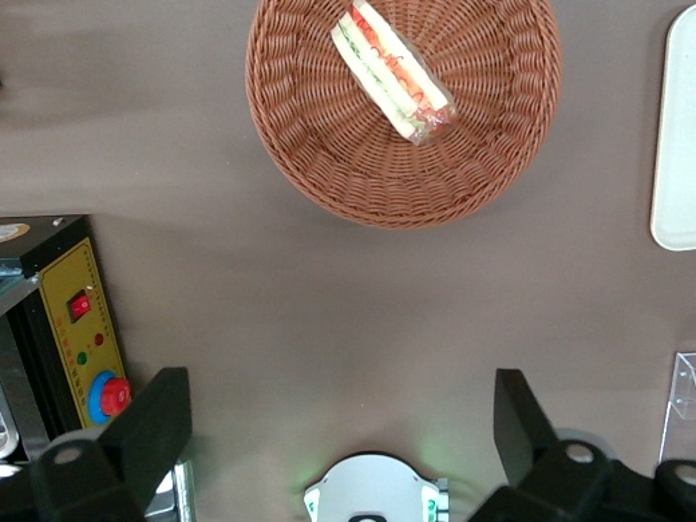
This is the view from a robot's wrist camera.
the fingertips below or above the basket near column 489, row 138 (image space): Below
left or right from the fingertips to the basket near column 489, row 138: Right
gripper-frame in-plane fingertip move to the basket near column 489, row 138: Right 12.2 centimetres and up 6.3 centimetres
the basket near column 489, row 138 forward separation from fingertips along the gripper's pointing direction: 39.1 centimetres
